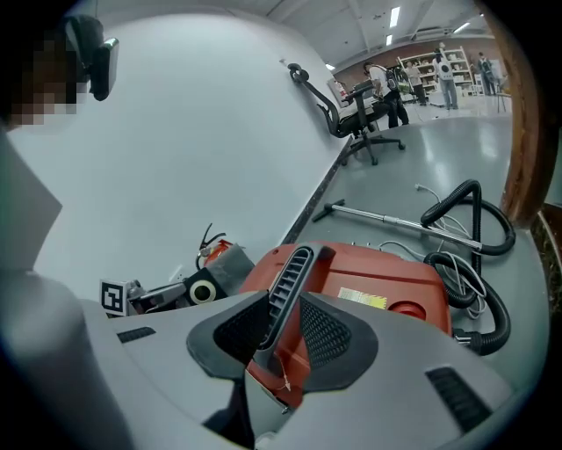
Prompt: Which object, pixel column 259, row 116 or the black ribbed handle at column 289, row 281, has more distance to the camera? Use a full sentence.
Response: Between the black ribbed handle at column 289, row 281 and pixel column 259, row 116, the one that lies farther from the camera is pixel column 259, row 116.

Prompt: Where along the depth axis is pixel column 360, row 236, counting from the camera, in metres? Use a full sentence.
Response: Pixel column 360, row 236 has a depth from the camera of 0.612 metres.

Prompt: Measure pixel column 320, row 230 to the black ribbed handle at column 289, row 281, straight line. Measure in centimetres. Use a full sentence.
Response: The straight-line distance between pixel column 320, row 230 and the black ribbed handle at column 289, row 281 is 73.4 centimetres.

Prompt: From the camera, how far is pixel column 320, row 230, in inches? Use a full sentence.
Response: Pixel column 320, row 230 lies at roughly 32.1 inches from the camera.

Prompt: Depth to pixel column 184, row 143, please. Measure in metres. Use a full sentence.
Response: In camera coordinates, pixel column 184, row 143 has a depth of 0.448 metres.

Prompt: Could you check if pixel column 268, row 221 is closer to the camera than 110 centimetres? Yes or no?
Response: Yes.

